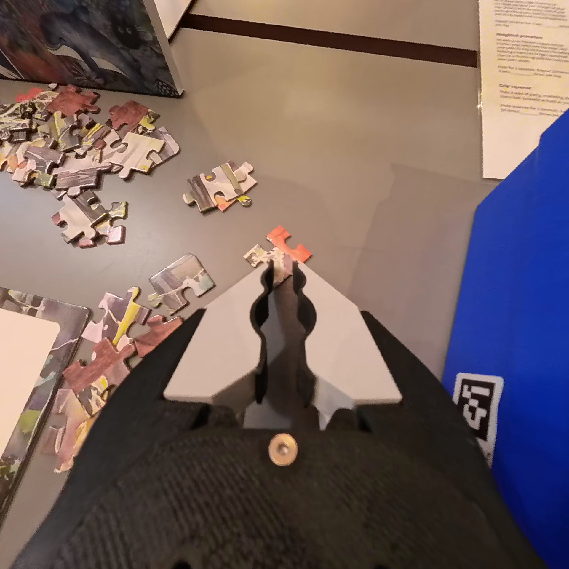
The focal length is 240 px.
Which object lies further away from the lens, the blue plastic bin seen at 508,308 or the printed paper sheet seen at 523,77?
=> The printed paper sheet, I'd say.
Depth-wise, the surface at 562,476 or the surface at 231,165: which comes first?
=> The surface at 562,476 is closer.
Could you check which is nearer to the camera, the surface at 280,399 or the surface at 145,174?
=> The surface at 280,399 is closest.
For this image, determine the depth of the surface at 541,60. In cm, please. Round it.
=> The depth is 19cm.
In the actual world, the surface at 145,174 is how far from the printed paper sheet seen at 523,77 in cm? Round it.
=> Looks like 31cm.
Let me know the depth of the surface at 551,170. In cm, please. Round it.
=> Approximately 10cm.
